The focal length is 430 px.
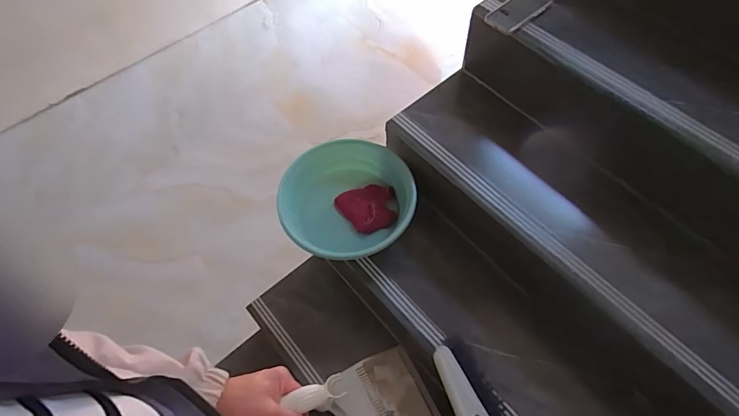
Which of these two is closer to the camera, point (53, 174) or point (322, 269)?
point (322, 269)

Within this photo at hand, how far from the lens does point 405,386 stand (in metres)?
1.160

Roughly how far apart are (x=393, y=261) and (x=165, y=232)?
1426mm

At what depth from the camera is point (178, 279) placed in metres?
2.068

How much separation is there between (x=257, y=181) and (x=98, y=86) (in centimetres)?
102.8

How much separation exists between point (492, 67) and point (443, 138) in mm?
217

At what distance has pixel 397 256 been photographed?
126.5cm

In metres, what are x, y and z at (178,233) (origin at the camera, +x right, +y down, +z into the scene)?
(-0.961, 0.126, 2.183)

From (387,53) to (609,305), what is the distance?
2.051 m

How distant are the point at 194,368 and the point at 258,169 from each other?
195.8cm

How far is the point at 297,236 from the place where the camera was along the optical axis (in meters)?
1.067

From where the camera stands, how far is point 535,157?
1126mm

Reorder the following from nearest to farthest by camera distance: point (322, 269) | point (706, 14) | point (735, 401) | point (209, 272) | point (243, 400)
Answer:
point (243, 400), point (735, 401), point (706, 14), point (322, 269), point (209, 272)

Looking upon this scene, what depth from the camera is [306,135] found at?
239.5 cm

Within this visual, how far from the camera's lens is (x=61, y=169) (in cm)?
216.9

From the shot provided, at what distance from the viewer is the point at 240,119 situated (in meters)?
2.464

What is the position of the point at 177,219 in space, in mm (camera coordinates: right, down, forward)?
(-978, 57, 2212)

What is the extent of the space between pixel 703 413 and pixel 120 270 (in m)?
2.198

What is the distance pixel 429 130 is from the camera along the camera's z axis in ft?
3.773

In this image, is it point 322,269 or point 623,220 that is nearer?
point 623,220

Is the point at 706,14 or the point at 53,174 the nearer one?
the point at 706,14

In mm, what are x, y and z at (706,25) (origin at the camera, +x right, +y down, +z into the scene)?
(756, -408, 971)

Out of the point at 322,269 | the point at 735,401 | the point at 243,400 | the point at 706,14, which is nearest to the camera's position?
the point at 243,400
